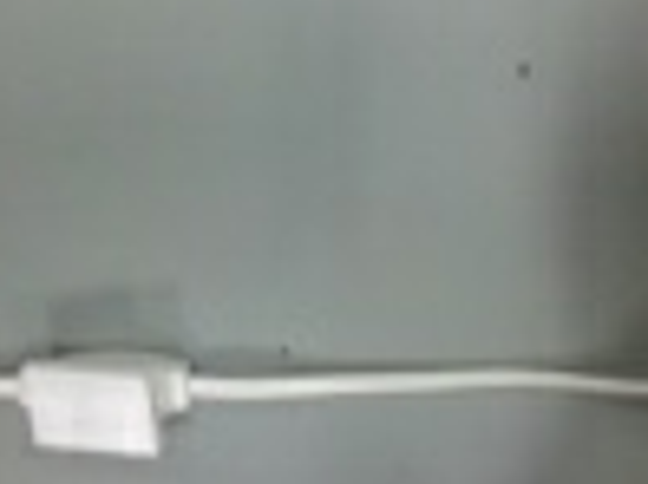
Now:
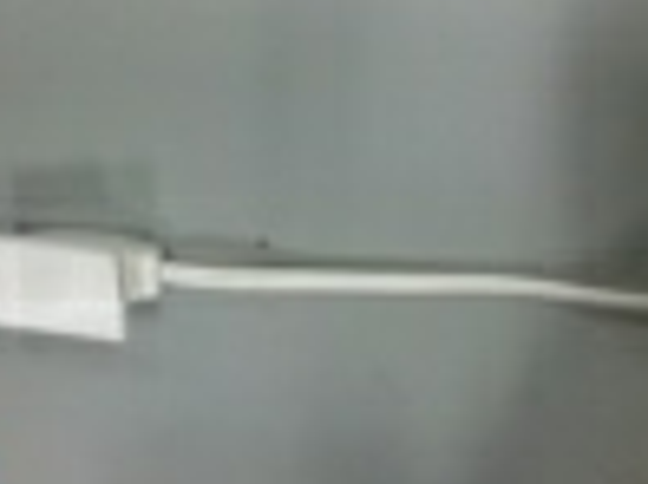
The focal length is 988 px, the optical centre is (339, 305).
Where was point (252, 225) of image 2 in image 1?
[272, 336]
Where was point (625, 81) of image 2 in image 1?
[614, 187]
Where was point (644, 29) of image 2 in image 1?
[628, 139]
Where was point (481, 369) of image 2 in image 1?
[498, 459]
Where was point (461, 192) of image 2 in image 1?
[467, 296]
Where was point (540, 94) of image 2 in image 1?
[535, 203]
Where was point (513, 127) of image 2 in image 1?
[512, 234]
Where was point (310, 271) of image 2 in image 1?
[330, 376]
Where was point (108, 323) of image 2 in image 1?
[142, 439]
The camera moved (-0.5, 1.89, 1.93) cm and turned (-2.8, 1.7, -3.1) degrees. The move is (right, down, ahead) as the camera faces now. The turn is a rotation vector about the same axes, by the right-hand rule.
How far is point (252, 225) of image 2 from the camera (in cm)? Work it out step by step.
Same point in image 1: (272, 336)
Lens distortion: small
Corrected for the turn = (272, 336) rotated by (2.8, -1.7, 3.1) degrees = (242, 283)
Shift in y = 283 − 225 = 58 px
Pixels from centre = 283 − 305 = -22 px
Depth = (focal length × move down − pixels from centre × move ahead) / shift = (988 × 1.89 − (-22) × 1.93) / 58 = (1867.32 − (-42.46)) / 58 = 1909.78 / 58 = 32.9 cm
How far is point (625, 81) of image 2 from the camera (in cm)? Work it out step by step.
Same point in image 1: (614, 187)
Lens distortion: small
Corrected for the turn = (614, 187) rotated by (2.8, -1.7, 3.1) degrees = (592, 153)
Shift in y = 153 − 81 = 72 px
Pixels from centre = 153 − 305 = -152 px
Depth = (focal length × move down − pixels from centre × move ahead) / shift = (988 × 1.89 − (-152) × 1.93) / 72 = (1867.32 − (-293.36)) / 72 = 2160.68 / 72 = 30.0 cm
